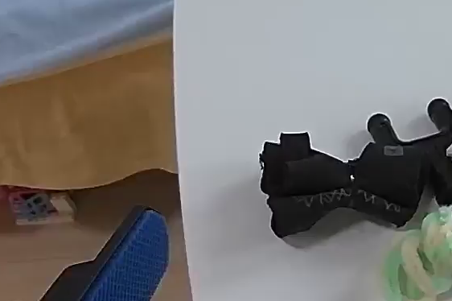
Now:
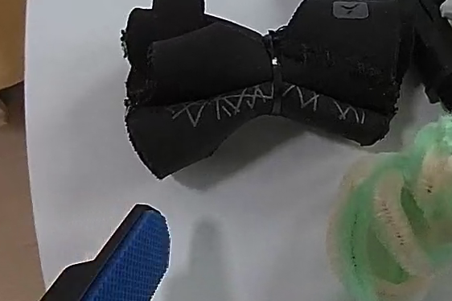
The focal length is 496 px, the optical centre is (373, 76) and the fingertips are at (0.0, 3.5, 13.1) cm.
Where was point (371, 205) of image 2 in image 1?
[400, 253]
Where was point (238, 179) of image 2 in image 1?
[325, 244]
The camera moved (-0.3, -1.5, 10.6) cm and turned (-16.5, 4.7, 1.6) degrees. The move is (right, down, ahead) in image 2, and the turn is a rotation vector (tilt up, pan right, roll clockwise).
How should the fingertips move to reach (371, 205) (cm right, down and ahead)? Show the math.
Same point in image 1: (400, 253)
Lens distortion: too large to triangulate
Estimated depth ≈ 11.2 cm
Right of the camera = (x − centre x) × depth / focal length = (371 − 373) × 11.2 / 496 = 0.0 cm
Down from the camera = (y − centre y) × depth / focal length = (205 − 76) × 11.2 / 496 = 2.9 cm
From the fingertips = (right, down, depth) − fingertips = (0.0, 2.9, 11.2) − (0.0, 3.5, 13.1) = (0.0, -0.6, -1.9) cm
Between the fingers? yes
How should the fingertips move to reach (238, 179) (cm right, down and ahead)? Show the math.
Same point in image 1: (325, 244)
Lens distortion: too large to triangulate
Estimated depth ≈ 13.7 cm
Right of the camera ≈ -3.9 cm
Down from the camera ≈ 3.0 cm
From the fingertips = (right, down, depth) − fingertips = (-3.9, 3.0, 13.7) − (0.0, 3.5, 13.1) = (-3.9, -0.5, 0.6) cm
Between the fingers? maybe
